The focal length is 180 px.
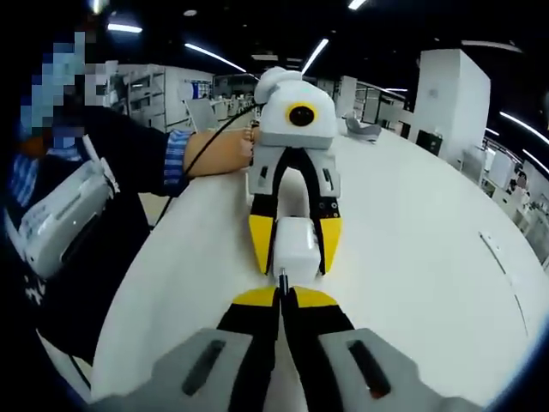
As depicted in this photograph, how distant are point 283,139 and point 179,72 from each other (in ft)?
19.50

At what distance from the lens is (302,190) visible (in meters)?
0.29

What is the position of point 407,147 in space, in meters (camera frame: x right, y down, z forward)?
(0.767, -0.381, 0.885)

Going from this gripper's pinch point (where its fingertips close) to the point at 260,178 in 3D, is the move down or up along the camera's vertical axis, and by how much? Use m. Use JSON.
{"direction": "up", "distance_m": 0.085}

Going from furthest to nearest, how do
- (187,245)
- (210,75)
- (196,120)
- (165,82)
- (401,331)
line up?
(210,75)
(165,82)
(196,120)
(187,245)
(401,331)

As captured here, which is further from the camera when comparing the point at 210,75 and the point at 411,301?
the point at 210,75

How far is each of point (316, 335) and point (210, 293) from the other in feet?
0.34

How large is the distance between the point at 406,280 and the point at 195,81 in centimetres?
660.7

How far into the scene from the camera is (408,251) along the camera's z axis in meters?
0.18

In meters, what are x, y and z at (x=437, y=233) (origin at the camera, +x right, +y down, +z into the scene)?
(0.248, 0.041, 0.214)

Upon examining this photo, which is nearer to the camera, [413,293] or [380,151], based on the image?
[413,293]

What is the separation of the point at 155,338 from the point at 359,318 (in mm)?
164

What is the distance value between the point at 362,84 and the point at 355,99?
69.3 cm

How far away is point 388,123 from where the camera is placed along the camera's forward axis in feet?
16.41

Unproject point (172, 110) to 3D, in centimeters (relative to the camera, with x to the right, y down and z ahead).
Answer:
(-315.5, -278.8, 385.1)

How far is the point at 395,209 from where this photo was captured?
262 mm

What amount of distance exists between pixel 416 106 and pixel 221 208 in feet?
12.06

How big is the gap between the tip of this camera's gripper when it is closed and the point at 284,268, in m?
0.02

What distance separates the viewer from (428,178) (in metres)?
0.43

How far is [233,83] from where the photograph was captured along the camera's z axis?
492.7 cm

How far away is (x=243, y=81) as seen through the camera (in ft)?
16.15

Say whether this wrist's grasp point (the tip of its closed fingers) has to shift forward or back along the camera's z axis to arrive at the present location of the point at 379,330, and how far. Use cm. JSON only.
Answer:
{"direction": "back", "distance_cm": 1.9}

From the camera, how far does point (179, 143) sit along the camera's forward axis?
270mm

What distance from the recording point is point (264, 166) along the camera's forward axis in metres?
0.18

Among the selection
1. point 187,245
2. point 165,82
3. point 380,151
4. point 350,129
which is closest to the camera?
point 187,245

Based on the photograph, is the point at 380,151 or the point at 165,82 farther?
the point at 165,82

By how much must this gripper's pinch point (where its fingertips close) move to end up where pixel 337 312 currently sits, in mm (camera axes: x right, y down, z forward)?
(16, -3, -50)
